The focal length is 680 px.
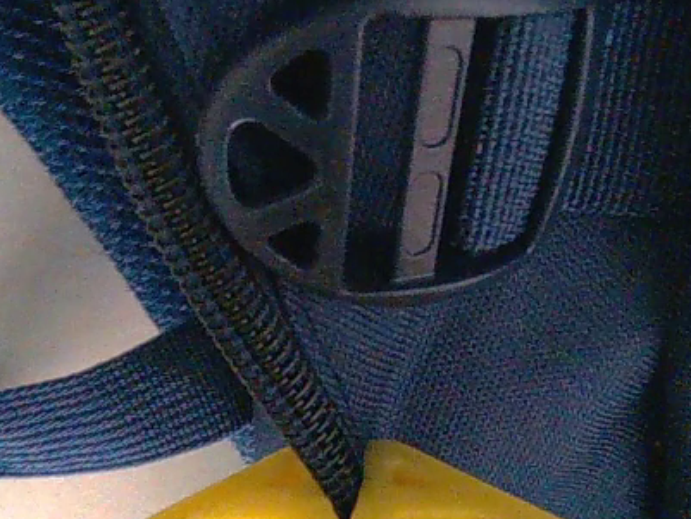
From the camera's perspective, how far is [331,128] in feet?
0.241

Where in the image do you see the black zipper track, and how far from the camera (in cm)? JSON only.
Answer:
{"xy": [157, 159], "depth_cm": 7.3}

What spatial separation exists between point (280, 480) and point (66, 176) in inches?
1.88

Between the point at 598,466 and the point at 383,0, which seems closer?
the point at 383,0

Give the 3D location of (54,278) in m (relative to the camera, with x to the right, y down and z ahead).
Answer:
(-0.046, 0.003, 0.106)

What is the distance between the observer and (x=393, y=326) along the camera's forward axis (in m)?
0.092

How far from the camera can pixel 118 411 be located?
0.326 feet

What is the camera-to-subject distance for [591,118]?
0.287 feet

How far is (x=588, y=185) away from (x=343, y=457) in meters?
0.048

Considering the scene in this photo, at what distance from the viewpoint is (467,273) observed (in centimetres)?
8.9

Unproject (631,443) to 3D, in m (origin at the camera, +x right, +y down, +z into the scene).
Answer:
(0.045, 0.029, 0.109)

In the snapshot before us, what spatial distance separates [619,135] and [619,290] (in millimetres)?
23

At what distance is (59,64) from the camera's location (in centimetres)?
8.2

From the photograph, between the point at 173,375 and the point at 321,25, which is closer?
the point at 321,25

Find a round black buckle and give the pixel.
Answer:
(373, 143)

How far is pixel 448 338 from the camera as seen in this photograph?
0.096 m

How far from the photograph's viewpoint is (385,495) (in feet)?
0.250

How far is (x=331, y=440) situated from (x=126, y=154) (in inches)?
1.65
